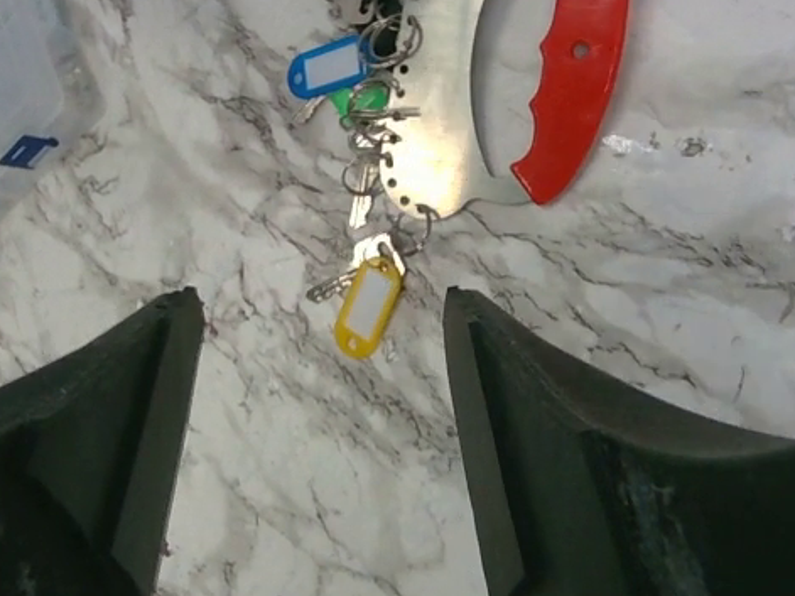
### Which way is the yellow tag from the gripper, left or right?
right

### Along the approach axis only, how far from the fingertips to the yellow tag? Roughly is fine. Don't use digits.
nine centimetres

